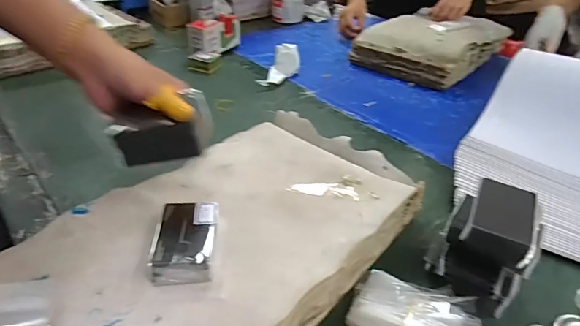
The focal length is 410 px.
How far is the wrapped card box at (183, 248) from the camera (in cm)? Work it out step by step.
Edge pixels: (182, 203), (182, 284)
Actual span ≈ 8.2 cm
Span in the image = 284 − 203 = 81 px
Distance = focal length × actual span ÷ span in the image = 410 × 8.2 ÷ 81 = 41.5 cm
